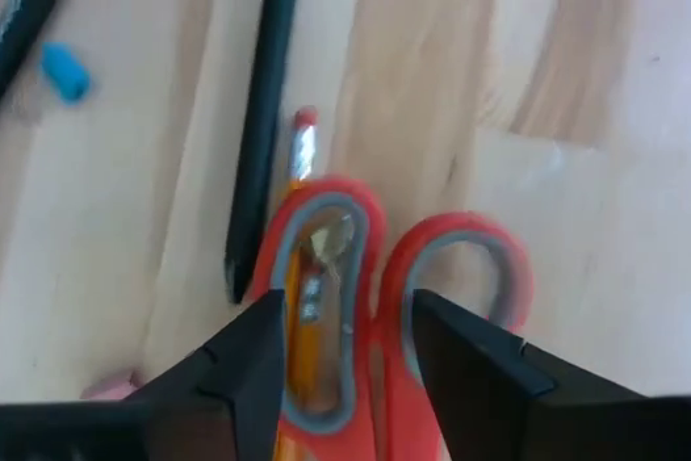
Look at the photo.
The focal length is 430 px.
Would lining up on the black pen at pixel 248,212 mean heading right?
no
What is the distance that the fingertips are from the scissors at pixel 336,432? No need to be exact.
4 centimeters
